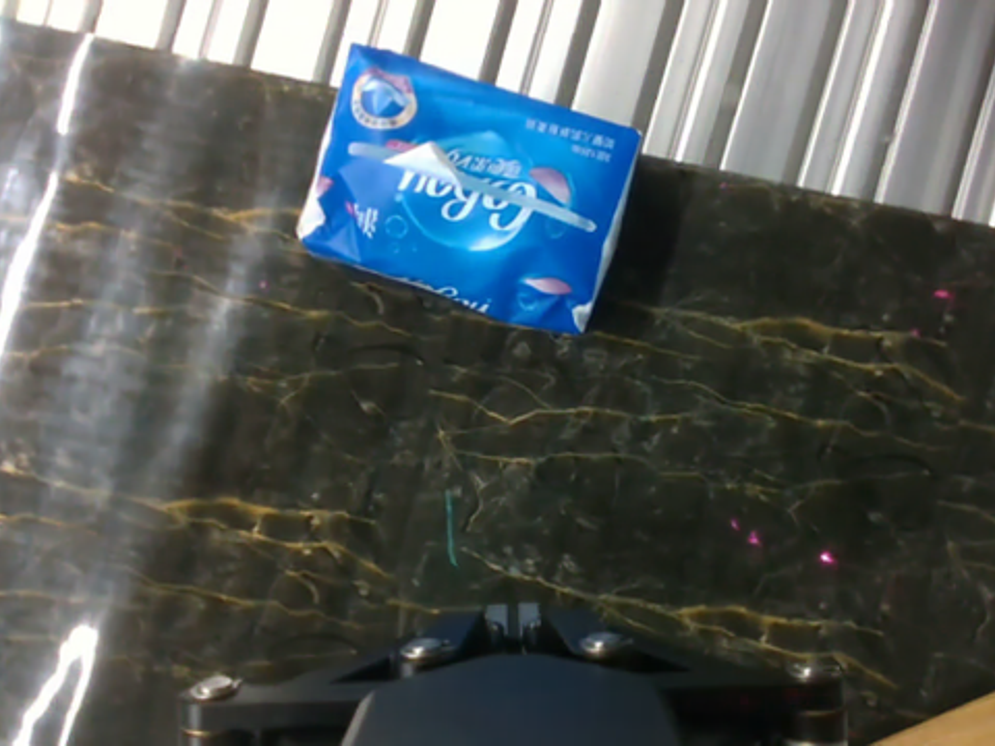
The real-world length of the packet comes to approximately 13.7 cm.
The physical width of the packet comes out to 9.6 cm.
